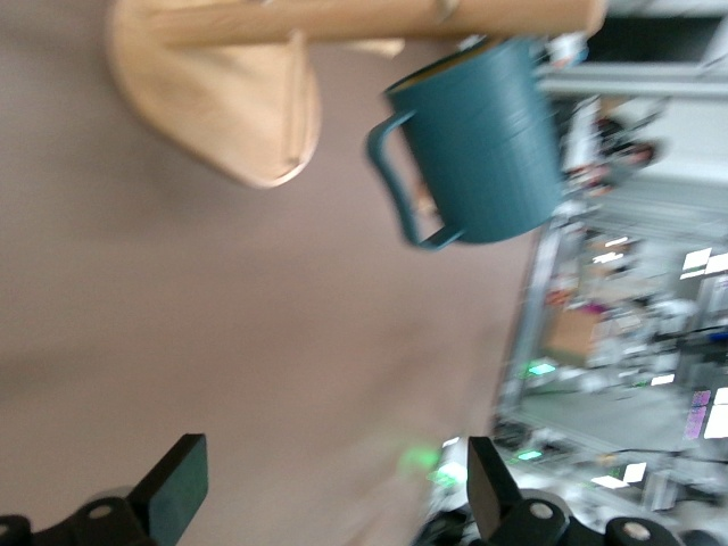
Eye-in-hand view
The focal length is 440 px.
When the spot at pixel (435,148) and the spot at pixel (134,452) are compared by camera distance, the farther is the spot at pixel (134,452).
A string stretched from the spot at pixel (224,51) to the spot at pixel (232,145) would measure 3 in.
Along the camera's viewing axis, the spot at pixel (444,207) is 10 in out.
Between the spot at pixel (224,51) and the spot at pixel (272,233), the one that comes first in depth is the spot at pixel (224,51).
The spot at pixel (512,530) lies at roughly 4 in from the camera.
The depth at the spot at pixel (232,145) is 15 in.
The Euclidean distance from the spot at pixel (134,452) to the spot at pixel (272,233) measures 9 in.
